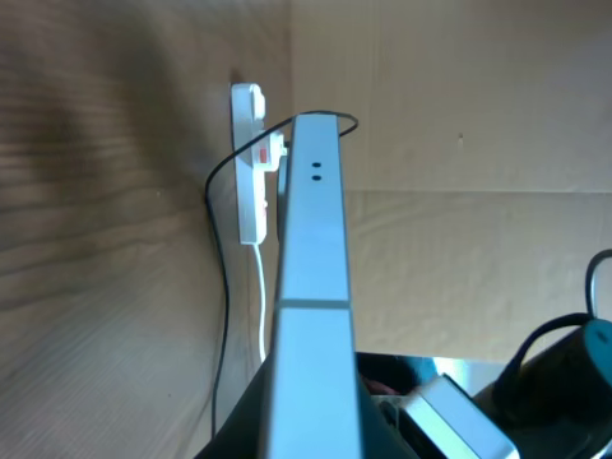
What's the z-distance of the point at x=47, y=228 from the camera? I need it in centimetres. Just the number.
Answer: 21.9
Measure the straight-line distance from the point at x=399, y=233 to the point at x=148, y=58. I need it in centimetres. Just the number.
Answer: 73.8
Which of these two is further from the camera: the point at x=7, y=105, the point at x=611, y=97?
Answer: point at x=611, y=97
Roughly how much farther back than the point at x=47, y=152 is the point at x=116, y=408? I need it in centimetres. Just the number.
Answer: 6.6
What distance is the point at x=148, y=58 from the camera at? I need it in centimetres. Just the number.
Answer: 31.7
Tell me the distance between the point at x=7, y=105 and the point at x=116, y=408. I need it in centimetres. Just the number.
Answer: 20.5
